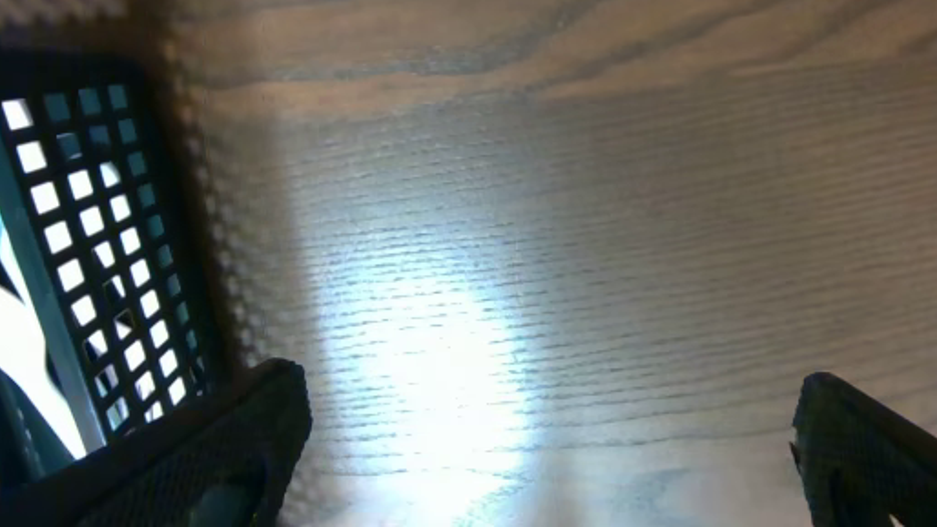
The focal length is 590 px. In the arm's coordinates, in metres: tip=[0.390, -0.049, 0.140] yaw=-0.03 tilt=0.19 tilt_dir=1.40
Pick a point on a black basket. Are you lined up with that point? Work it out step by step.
Black basket: pixel (64, 128)
Where the gripper would land: (538, 194)
Offset right in the image ≈ -0.145 m
Offset up in the image ≈ 0.034 m
Image right, in the arm's axes = (cos(yaw), sin(yaw)) = (cos(-0.03), sin(-0.03)) = (1.000, -0.030)
Image up, in the arm's axes = (-sin(yaw), cos(yaw)) = (0.030, 1.000)
Move = offset right × image right + offset up × image up = -0.145 × (1.000, -0.030) + 0.034 × (0.030, 1.000) = (-0.144, 0.038) m
Goal = tip + move = (0.390, -0.049) + (-0.144, 0.038) = (0.246, -0.011) m
Distance to move = √((-0.144)² + 0.038²) = 0.149 m
Lined up (within 0.02 m)? 0.149 ≥ 0.02, so no
